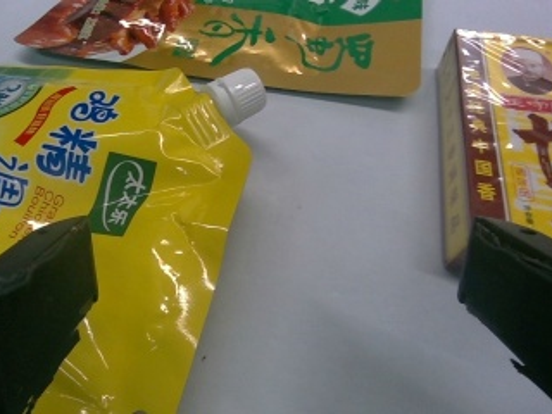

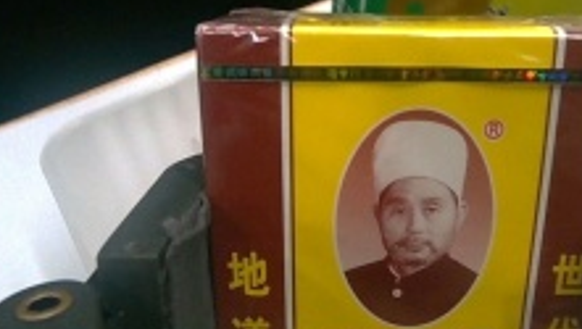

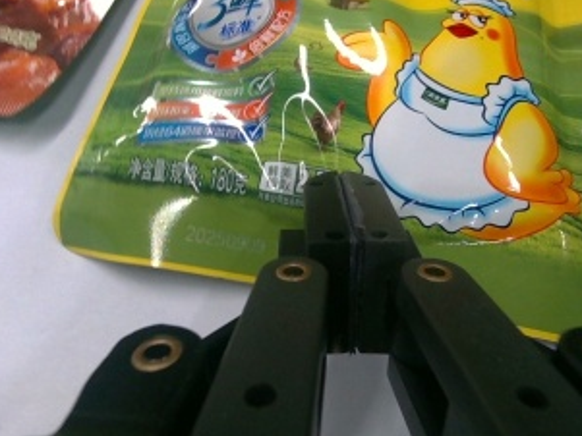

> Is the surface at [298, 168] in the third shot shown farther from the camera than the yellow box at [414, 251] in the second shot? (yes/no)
Yes
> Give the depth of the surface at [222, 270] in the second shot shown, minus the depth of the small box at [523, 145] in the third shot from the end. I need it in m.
-0.067
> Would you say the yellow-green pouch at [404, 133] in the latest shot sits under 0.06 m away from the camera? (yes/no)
No
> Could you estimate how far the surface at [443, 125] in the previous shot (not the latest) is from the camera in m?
0.073
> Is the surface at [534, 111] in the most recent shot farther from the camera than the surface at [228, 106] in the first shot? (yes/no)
No
